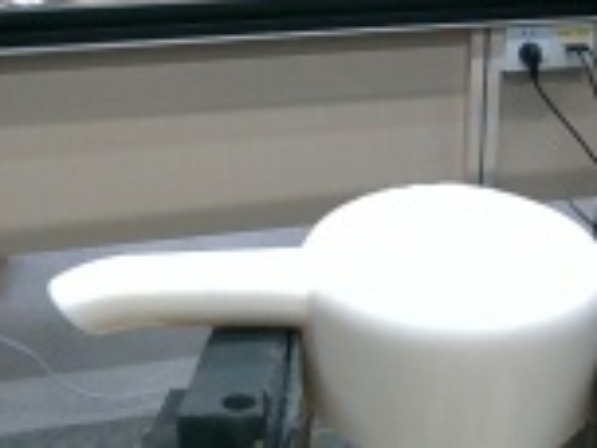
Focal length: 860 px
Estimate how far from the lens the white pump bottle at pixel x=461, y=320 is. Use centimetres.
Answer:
8.2 centimetres
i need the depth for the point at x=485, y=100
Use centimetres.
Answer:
153.0 centimetres
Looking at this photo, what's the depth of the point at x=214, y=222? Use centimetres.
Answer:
160.3 centimetres
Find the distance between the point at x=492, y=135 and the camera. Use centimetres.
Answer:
157.3 centimetres
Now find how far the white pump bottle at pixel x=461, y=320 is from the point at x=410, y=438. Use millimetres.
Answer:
14 millimetres
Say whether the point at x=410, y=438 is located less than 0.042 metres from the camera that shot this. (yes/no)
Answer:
no
